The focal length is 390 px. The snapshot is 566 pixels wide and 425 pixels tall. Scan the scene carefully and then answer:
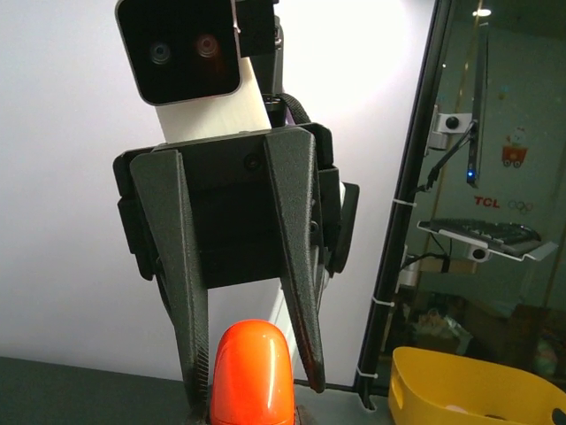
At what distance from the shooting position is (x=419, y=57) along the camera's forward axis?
0.747 m

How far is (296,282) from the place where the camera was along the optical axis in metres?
0.124

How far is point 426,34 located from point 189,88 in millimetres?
720

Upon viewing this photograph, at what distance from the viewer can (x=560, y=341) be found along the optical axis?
9.372ft

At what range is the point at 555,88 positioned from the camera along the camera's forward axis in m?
2.564

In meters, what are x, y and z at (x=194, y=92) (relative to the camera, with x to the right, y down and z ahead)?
(-0.037, -0.049, 0.156)

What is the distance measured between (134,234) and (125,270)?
652mm

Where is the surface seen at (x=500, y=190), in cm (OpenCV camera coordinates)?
(142.8, -14.2, 264.4)

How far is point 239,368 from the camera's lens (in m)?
0.096

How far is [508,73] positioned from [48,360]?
9.387 ft

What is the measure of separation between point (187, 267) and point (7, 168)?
77.6 cm

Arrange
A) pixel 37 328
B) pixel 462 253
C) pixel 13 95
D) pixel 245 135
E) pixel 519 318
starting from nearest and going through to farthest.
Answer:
pixel 245 135 < pixel 13 95 < pixel 37 328 < pixel 462 253 < pixel 519 318

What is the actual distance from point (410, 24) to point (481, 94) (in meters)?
0.223

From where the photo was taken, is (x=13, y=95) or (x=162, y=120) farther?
(x=13, y=95)

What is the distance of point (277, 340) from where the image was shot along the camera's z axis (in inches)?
4.18

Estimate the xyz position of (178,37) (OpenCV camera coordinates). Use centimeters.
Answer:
(-3.9, -6.5, 14.1)

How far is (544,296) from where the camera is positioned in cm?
279.9

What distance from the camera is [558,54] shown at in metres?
2.541

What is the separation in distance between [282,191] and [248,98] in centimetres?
5.6

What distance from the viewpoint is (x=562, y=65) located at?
2.549 meters

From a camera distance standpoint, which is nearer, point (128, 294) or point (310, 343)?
point (310, 343)

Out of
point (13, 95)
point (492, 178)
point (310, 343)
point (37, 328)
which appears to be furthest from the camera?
point (492, 178)

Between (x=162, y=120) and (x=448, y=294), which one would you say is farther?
(x=448, y=294)
